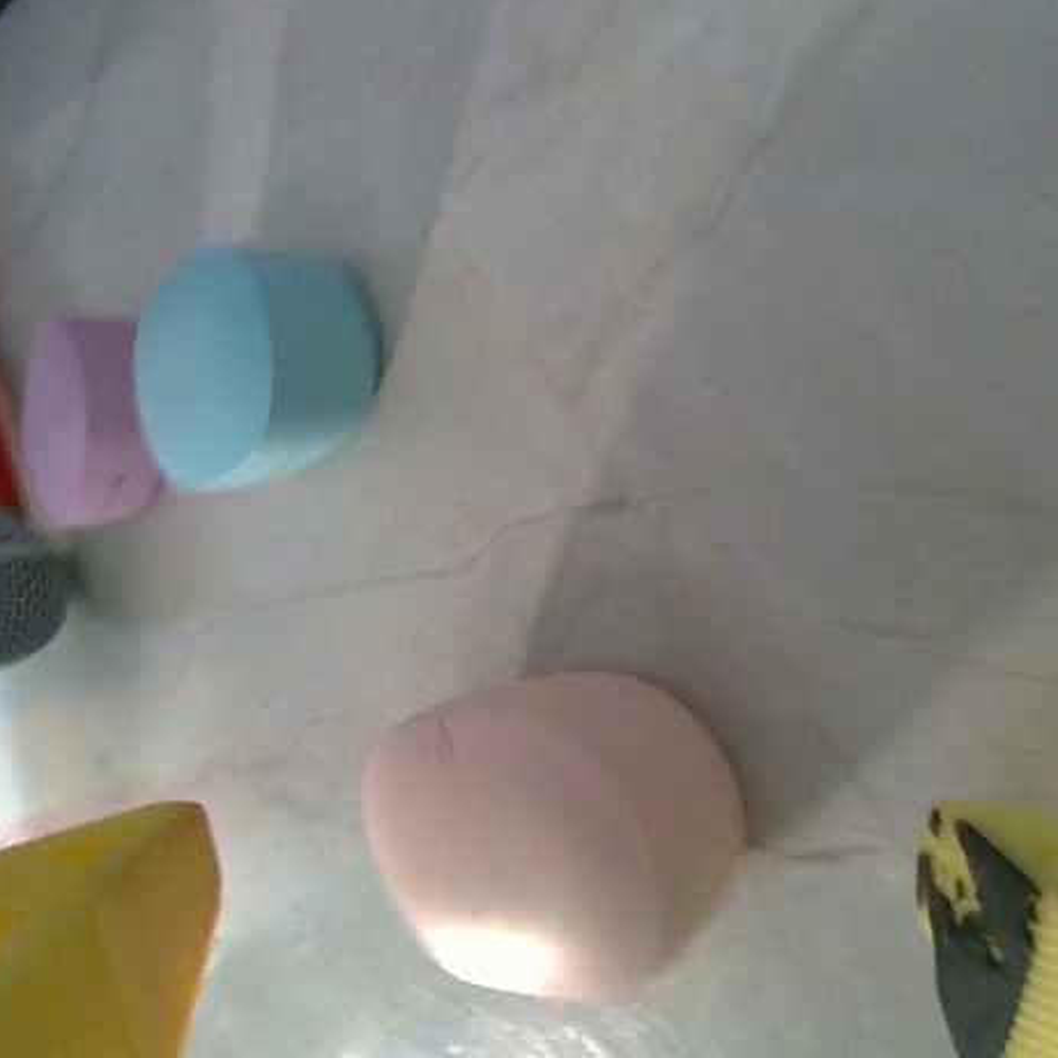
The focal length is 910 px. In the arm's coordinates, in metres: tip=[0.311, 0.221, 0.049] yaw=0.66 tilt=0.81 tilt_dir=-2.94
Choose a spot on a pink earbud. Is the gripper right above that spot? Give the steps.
Pink earbud: pixel (550, 829)
Spot straight below the gripper: (684, 785)
Gap right in the image ≈ -0.010 m
Gap up in the image ≈ -0.005 m
Image right, in the arm's axes = (cos(yaw), sin(yaw)) = (cos(0.66), sin(0.66)) = (0.790, 0.613)
Image up, in the arm's axes = (-sin(yaw), cos(yaw)) = (-0.613, 0.790)
Move = gap right × image right + gap up × image up = -0.010 × (0.790, 0.613) + (-0.005) × (-0.613, 0.790) = (-0.005, -0.010) m
Target = tip + move = (0.311, 0.221) + (-0.005, -0.010) = (0.306, 0.211) m
Length of the move = √((-0.005)² + (-0.010)²) = 0.011 m
Lined up (within 0.02 m)? 0.011 < 0.02, so yes
